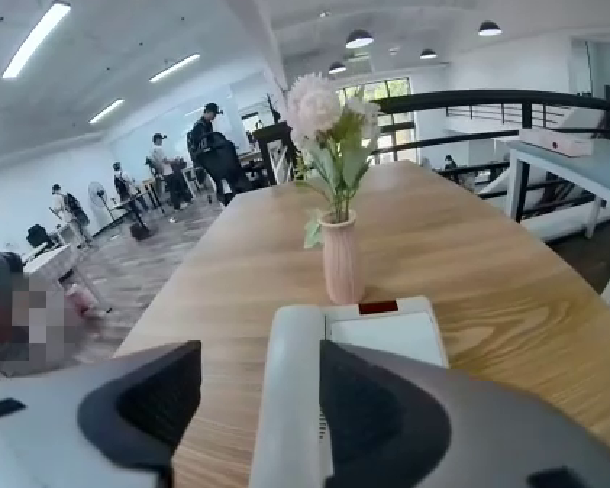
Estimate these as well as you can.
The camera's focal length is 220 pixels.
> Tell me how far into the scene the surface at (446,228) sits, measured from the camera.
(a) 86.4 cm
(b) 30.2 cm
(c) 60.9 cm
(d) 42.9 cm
(d) 42.9 cm
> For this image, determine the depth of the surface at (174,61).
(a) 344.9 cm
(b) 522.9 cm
(a) 344.9 cm
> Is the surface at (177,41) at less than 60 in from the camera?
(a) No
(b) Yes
(a) No
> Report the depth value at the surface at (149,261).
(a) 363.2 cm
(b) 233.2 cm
(b) 233.2 cm
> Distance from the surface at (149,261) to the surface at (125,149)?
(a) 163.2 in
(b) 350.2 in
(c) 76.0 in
(a) 163.2 in
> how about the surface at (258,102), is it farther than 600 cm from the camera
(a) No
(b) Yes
(a) No
